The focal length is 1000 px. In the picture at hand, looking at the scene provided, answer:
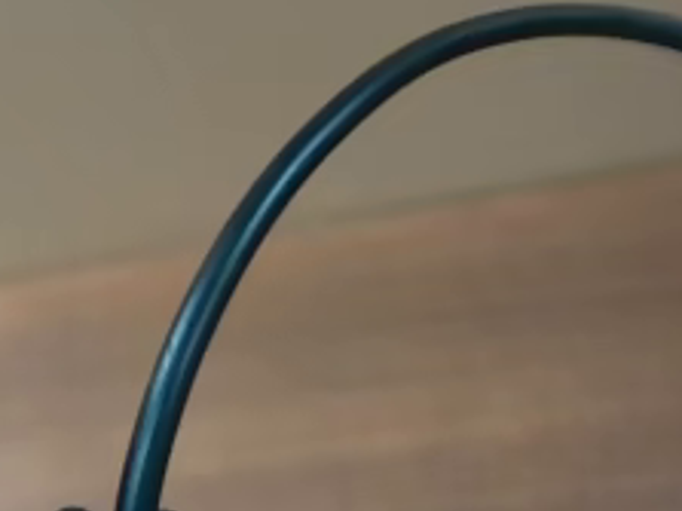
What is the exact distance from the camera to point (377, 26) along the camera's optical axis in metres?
0.580

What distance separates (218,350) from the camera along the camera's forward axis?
618mm

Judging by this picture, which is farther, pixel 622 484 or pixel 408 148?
pixel 408 148

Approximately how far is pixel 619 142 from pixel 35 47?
368mm

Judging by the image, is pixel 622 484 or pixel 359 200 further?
pixel 359 200

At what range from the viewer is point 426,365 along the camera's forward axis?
0.596 metres

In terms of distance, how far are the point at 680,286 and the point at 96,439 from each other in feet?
1.137

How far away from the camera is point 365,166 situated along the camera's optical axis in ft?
2.146

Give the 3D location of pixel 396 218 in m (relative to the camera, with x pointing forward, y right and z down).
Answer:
(0.680, 0.033, -0.025)

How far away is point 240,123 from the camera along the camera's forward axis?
615 mm

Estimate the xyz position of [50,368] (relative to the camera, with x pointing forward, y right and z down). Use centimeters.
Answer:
(61.9, -18.6, 7.3)

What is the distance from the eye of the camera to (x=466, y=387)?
584 mm

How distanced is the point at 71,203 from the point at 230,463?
0.203 meters

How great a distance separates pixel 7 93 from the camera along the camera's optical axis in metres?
0.570

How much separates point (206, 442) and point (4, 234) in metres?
0.207

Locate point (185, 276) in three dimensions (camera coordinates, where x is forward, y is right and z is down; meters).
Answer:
(0.663, -0.106, 0.015)

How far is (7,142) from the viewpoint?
0.596 meters

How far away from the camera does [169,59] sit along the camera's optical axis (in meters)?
0.573

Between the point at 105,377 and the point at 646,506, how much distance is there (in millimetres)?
304

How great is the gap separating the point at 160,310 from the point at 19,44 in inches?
7.79
